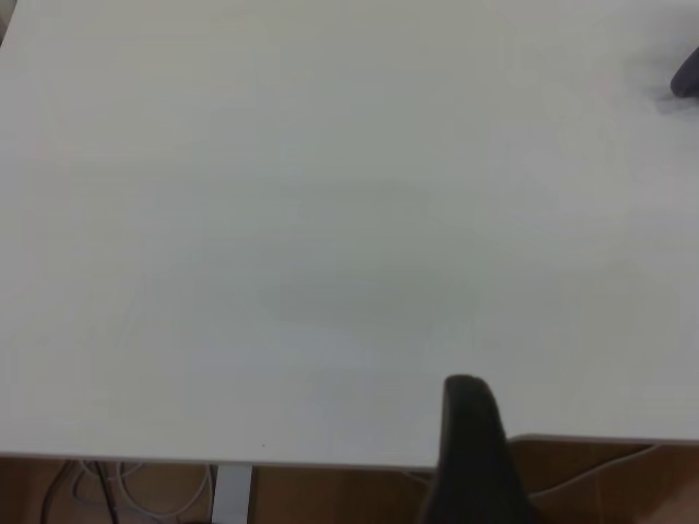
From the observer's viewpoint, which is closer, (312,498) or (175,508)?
(312,498)

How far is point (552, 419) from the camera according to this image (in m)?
0.470

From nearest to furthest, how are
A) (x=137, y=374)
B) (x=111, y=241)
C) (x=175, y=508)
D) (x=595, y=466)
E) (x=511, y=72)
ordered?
1. (x=137, y=374)
2. (x=111, y=241)
3. (x=511, y=72)
4. (x=595, y=466)
5. (x=175, y=508)

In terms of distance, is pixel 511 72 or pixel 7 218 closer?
pixel 7 218

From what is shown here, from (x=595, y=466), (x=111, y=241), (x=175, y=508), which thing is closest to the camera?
(x=111, y=241)

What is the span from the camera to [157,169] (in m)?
0.557

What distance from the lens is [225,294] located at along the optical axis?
51.0 centimetres

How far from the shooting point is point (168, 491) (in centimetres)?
183.5

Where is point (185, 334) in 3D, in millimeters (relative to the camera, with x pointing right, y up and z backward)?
(-127, -48, -496)

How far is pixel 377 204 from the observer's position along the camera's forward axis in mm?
544

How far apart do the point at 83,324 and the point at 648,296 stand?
0.423 metres

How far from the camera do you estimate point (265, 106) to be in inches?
23.04

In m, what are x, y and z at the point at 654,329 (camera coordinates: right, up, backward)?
(0.220, -0.044, -0.499)

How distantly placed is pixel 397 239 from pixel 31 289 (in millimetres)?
282

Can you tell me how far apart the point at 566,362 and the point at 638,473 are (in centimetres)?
127.0

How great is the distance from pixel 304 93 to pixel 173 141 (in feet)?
0.396

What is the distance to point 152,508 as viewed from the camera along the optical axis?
5.978 feet

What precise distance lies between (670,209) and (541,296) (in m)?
0.135

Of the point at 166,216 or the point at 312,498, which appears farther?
the point at 312,498

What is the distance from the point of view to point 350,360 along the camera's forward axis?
48.8cm

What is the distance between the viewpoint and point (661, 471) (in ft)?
5.182

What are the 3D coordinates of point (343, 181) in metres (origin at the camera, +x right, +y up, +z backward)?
(-0.011, 0.073, -0.553)

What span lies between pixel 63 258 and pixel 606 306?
1.367ft
